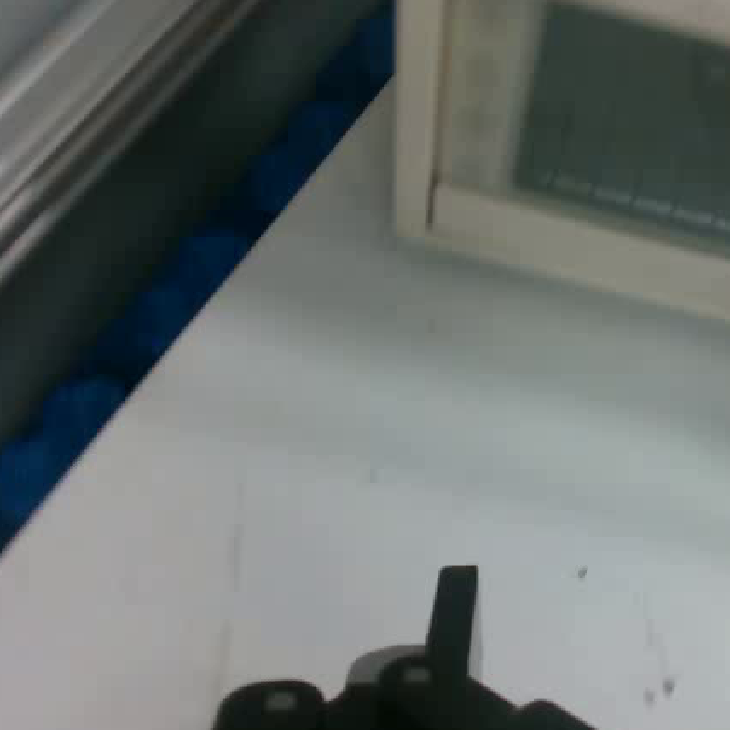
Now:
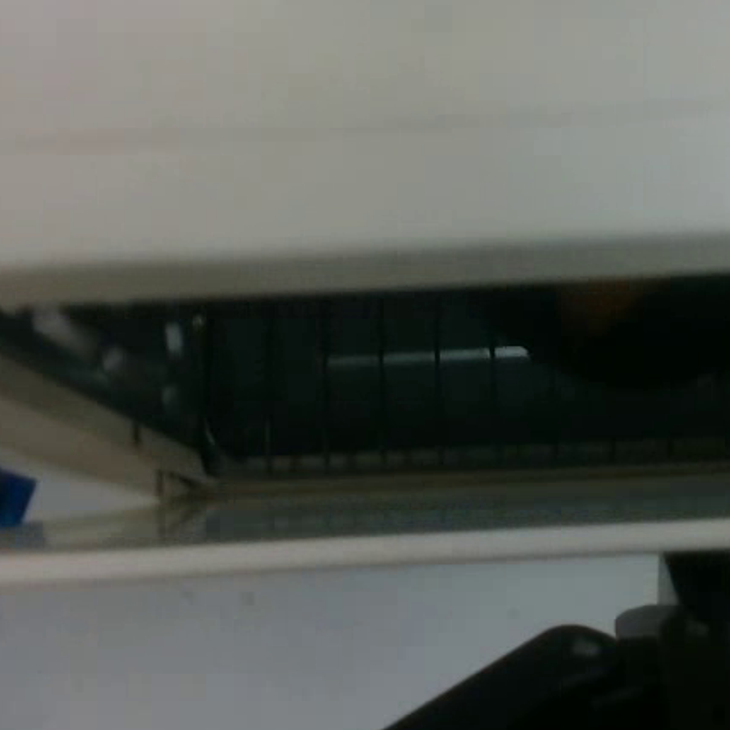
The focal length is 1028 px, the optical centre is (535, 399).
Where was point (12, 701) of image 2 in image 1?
[248, 312]
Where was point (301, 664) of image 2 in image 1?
[473, 351]
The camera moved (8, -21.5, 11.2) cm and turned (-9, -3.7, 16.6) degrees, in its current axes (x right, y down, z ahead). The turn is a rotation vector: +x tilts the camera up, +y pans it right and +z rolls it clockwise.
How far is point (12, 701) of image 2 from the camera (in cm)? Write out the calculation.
Same point in image 1: (248, 312)
Lens distortion: too large to triangulate
Depth by eye ≈ 42.9 cm
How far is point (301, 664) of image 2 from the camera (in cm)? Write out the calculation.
Same point in image 1: (473, 351)
Lens distortion: small
Without the rotation = (473, 351) rotated by (9, 3.7, -16.6) degrees = (503, 200)
Shift in y = 200 − 664 = -464 px
Pixels from centre = 200 − 399 = -199 px
Depth = (focal length × move down − pixels from centre × move ahead) ÷ shift = (1028 × (-21.5) − (-199) × 11.2) ÷ (-464) = (-22102 − (-2228.8)) ÷ (-464) = -19873.2 ÷ (-464) = 42.8 cm
